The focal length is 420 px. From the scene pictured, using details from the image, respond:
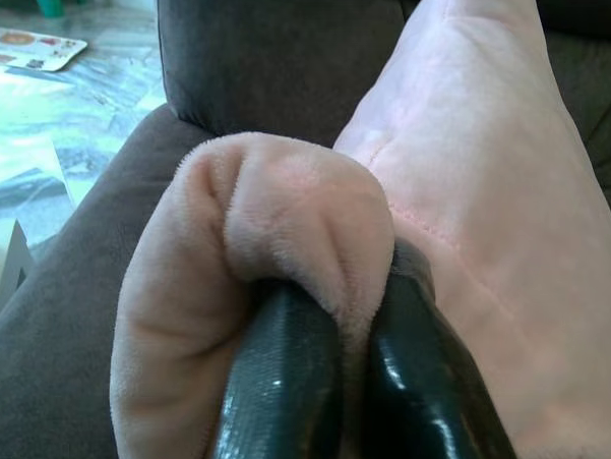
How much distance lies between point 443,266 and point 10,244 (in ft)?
2.288

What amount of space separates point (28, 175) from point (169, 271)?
1.417 metres

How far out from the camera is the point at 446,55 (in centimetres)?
21.9

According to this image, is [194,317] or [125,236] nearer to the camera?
[194,317]

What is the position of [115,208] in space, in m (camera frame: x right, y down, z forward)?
(-0.176, -0.020, 0.380)

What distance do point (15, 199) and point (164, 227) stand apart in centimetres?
133.5

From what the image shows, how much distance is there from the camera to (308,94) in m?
0.465

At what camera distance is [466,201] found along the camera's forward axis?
0.382 feet

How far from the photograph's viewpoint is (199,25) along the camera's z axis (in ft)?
1.471

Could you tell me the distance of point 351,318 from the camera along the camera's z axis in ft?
0.207

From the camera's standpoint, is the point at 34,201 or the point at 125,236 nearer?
the point at 125,236

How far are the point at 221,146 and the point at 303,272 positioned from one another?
2.8 centimetres

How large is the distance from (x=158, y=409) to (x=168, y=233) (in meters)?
0.036

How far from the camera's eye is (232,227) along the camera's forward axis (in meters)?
0.068

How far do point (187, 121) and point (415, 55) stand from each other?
0.344 meters

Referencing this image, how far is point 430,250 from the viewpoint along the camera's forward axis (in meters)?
0.100

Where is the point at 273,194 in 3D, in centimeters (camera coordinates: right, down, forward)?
(-0.5, -0.6, 6.7)

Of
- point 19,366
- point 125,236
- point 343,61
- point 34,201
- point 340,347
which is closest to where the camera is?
point 340,347

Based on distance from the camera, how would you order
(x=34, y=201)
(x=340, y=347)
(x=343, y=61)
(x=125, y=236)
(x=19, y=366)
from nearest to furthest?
(x=340, y=347), (x=19, y=366), (x=125, y=236), (x=343, y=61), (x=34, y=201)

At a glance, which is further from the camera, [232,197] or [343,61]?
[343,61]

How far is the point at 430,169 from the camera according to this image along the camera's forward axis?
0.128 m

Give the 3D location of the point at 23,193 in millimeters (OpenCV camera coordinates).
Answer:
(-806, -102, 1172)

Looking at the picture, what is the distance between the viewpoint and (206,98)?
0.478 meters
